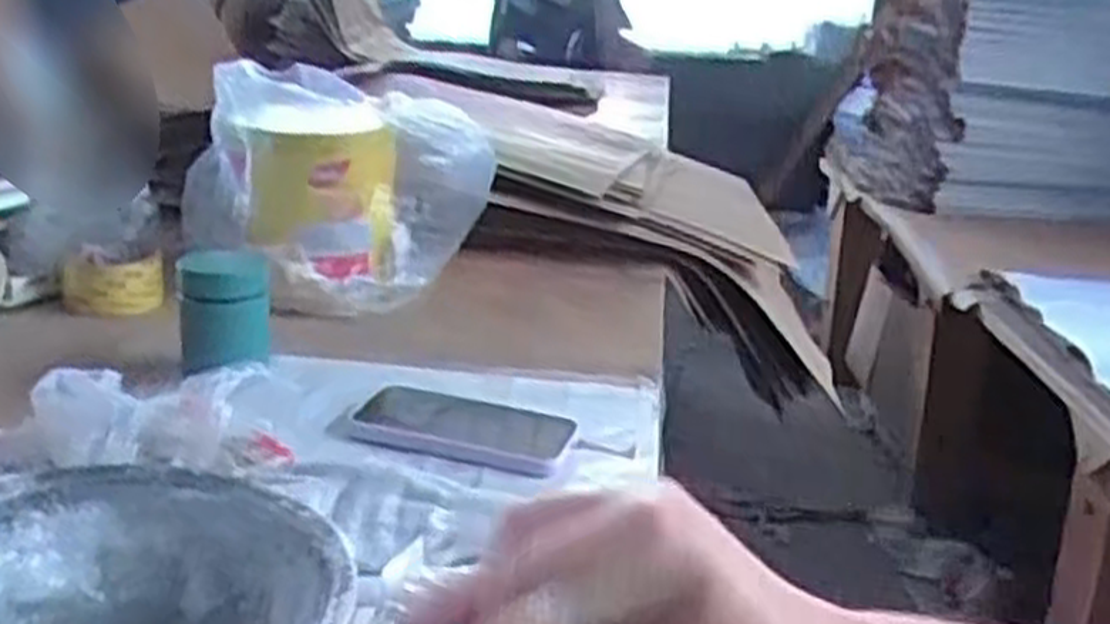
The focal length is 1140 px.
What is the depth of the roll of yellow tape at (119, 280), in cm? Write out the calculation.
Edge pixels: (60, 283), (164, 281)
Actual span ≈ 9.3 cm
Span in pixels = √((164 − 60)² + (283 − 281)²) = 104 px
Depth = focal length × actual span ÷ span in pixels = 1140 × 9.3 ÷ 104 = 101.9 cm
